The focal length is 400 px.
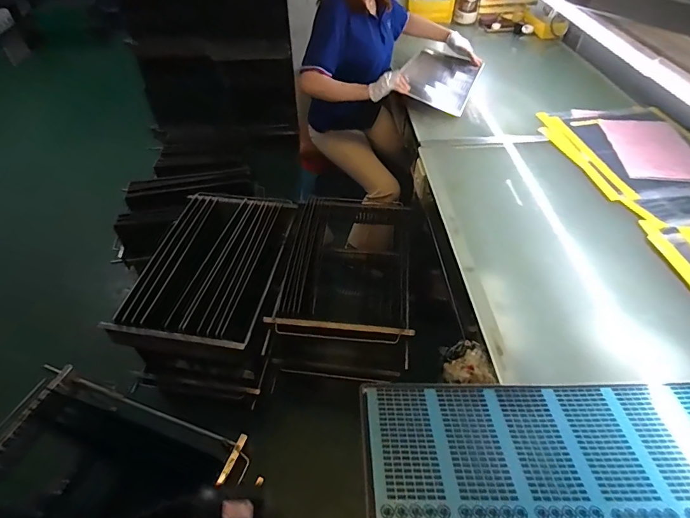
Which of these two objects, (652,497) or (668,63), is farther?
(668,63)

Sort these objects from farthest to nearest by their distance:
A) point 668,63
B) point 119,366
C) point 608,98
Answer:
point 608,98
point 119,366
point 668,63

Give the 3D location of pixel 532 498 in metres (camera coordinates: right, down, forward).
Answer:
(0.255, 0.326, 0.552)

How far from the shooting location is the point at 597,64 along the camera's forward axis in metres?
1.845

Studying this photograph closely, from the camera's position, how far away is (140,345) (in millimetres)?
1203

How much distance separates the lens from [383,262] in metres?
1.193

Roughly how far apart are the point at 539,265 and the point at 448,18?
1712 millimetres

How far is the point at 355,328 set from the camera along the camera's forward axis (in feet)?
3.718

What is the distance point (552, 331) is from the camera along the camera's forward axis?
2.822ft

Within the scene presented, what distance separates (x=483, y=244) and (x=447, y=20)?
1.648 metres

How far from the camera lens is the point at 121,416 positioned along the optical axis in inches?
51.14

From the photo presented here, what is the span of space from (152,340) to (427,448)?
0.917 m

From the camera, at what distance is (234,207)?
1.434 meters

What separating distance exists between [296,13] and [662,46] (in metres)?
1.703

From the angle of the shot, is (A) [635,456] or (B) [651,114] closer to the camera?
(A) [635,456]

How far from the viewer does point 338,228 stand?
5.945ft

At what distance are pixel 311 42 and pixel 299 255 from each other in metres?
0.734

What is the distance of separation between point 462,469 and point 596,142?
1127 millimetres

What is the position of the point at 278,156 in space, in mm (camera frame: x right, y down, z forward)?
(-414, -636, 2524)

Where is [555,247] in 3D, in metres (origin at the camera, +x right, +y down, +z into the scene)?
(0.491, -0.026, 0.946)

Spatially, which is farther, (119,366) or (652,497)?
(119,366)

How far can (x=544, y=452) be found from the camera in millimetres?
605

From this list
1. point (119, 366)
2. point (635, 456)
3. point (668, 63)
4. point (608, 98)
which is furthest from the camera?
point (608, 98)
